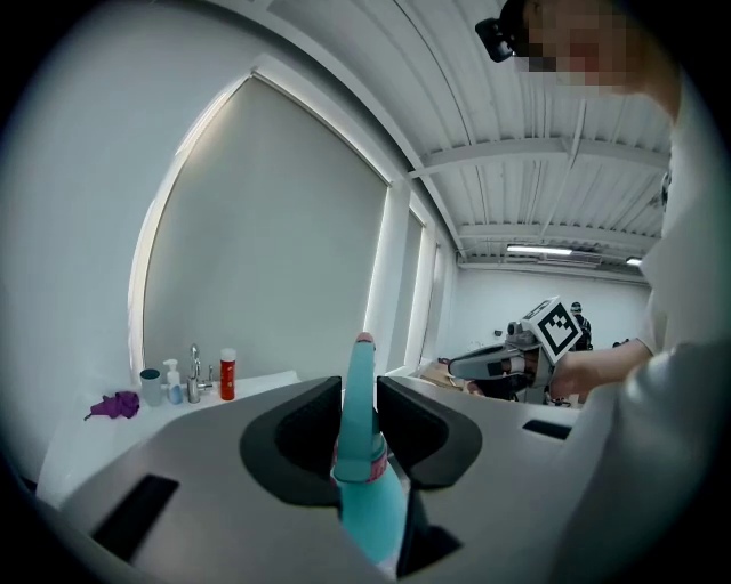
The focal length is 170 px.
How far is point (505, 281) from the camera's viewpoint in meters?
3.294

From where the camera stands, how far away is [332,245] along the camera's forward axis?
3.837 ft

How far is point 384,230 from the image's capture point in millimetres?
1544

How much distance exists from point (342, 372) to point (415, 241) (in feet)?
5.671

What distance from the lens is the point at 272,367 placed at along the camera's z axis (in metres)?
0.901

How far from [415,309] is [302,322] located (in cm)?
159.6

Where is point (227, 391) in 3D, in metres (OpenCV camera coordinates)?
(-0.543, 0.398, 0.524)

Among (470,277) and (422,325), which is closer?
(422,325)

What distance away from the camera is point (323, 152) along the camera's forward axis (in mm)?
969

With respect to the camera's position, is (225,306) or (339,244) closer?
(225,306)

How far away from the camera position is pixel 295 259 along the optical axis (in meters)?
0.961

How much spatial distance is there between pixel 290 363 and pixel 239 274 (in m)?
0.622

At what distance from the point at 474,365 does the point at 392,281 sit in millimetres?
1308

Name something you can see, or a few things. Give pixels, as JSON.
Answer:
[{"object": "bottle", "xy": [369, 455]}]

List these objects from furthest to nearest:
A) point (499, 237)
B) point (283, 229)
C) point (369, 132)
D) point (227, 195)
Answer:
1. point (499, 237)
2. point (369, 132)
3. point (283, 229)
4. point (227, 195)

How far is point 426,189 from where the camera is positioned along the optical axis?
74.53 inches

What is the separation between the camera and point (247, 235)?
2.383 ft

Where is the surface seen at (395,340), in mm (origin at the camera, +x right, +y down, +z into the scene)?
(369, 563, 1952)
